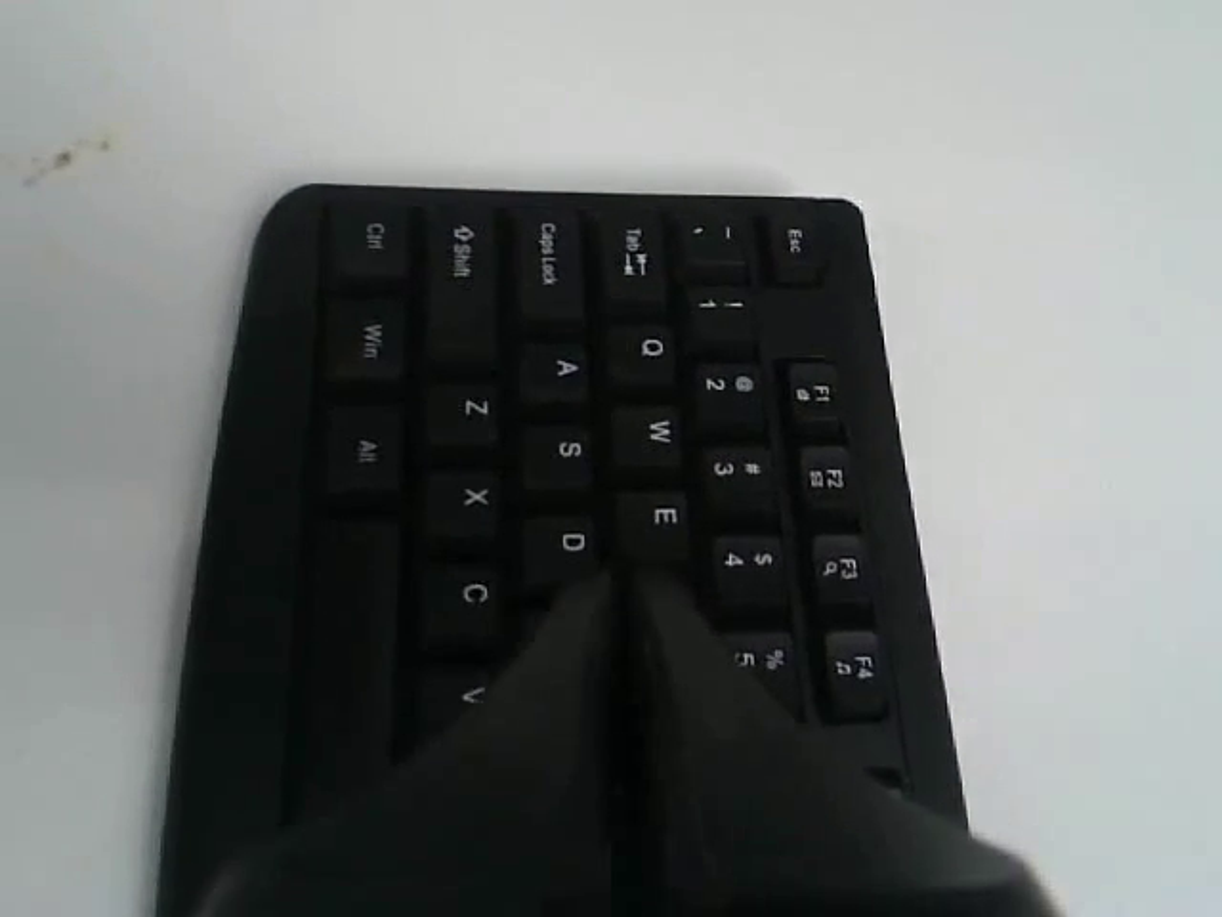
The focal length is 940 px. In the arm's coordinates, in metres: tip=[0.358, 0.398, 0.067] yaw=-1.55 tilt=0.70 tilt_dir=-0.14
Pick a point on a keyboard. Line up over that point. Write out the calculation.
Keyboard: at (499, 396)
Going straight down, the gripper lands at: (557, 706)
Error right in the image: about -0.016 m
Error up in the image: about 0.061 m
Image right, in the arm's axes = (cos(yaw), sin(yaw)) = (cos(-1.55), sin(-1.55)) = (0.021, -1.000)
Image up, in the arm's axes = (-sin(yaw), cos(yaw)) = (1.000, 0.021)
Move = error right * image right + error up * image up = -0.016 * (0.021, -1.000) + 0.061 * (1.000, 0.021) = (0.061, 0.017) m
Goal = tip + move = (0.358, 0.398) + (0.061, 0.017) = (0.419, 0.415) m
Distance to move = sqrt(0.061^2 + 0.017^2) = 0.063 m
Lined up to begin with (within 0.02 m)? 0.063 >= 0.02, so no
